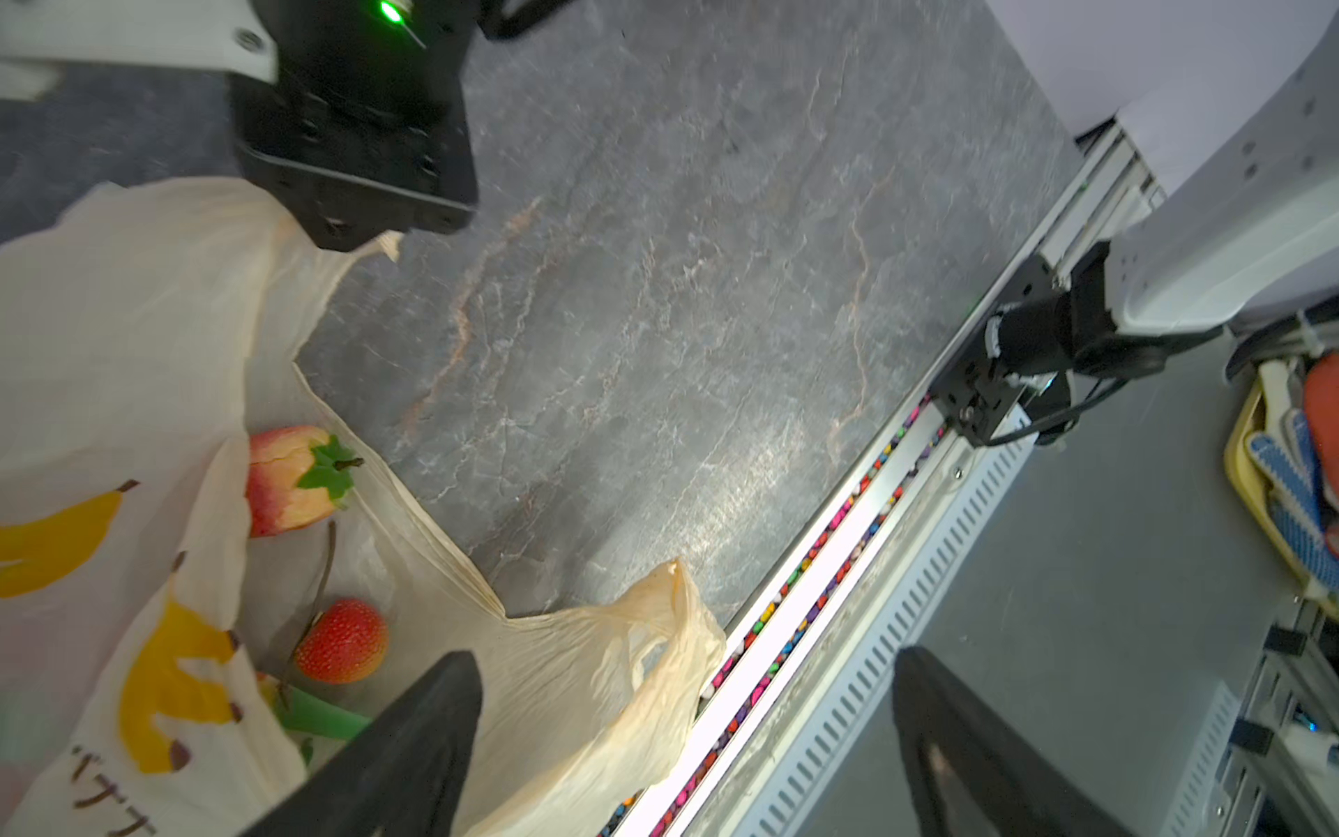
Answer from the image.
The red strawberry located at (341, 652) is roughly 0.038 metres across.
Seen from the camera, the plastic bag lies at a depth of 0.191 metres.
Relative to the camera, the red strawberry located at (341, 652) sits at a depth of 0.247 metres.
